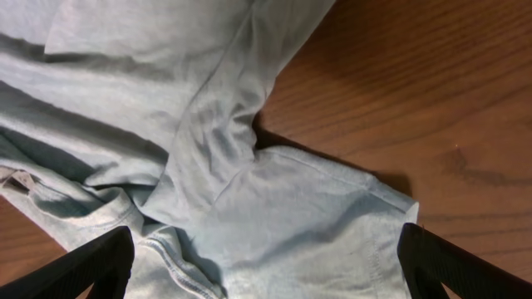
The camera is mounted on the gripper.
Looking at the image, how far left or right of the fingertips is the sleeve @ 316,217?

Roughly 1.5 inches right.

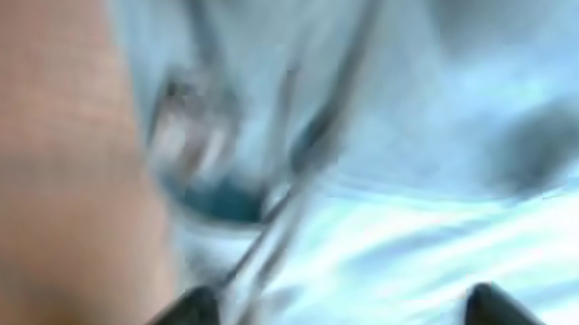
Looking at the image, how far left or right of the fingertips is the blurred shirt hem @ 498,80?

Roughly 1.9 inches right.

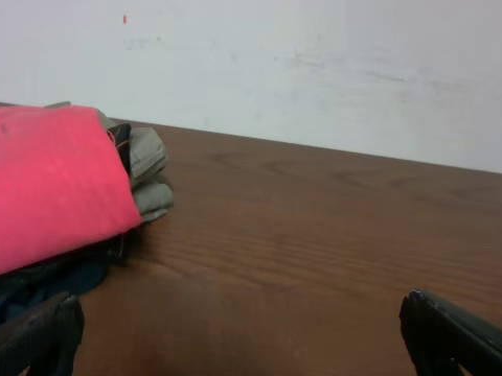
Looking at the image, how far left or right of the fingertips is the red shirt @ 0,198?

Roughly 5.7 inches left.

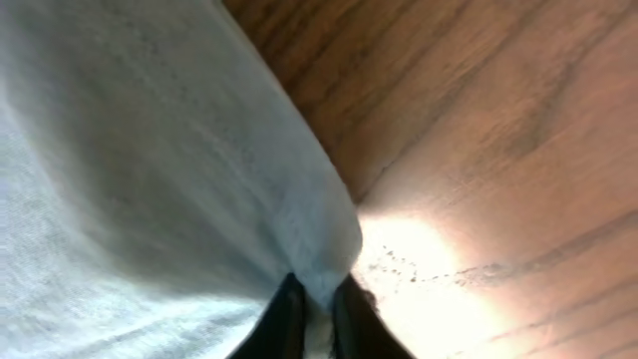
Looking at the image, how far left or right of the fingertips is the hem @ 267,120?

Roughly 0.5 inches left.

